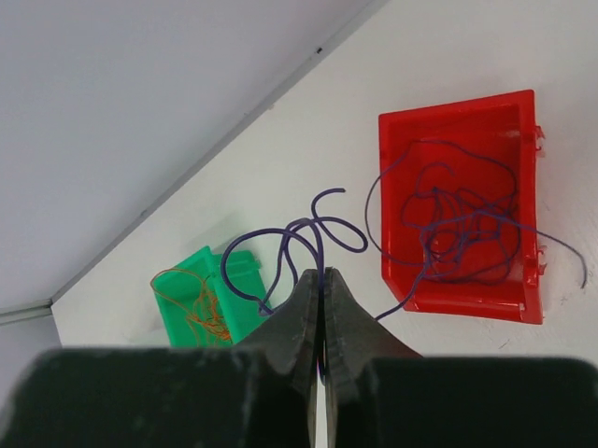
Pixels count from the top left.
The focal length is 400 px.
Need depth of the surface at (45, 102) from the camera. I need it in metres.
About 0.398 metres.
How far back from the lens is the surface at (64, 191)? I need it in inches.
About 21.6 inches.
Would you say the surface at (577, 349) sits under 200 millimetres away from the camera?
No.
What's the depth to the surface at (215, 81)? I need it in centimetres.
About 46.1 centimetres.
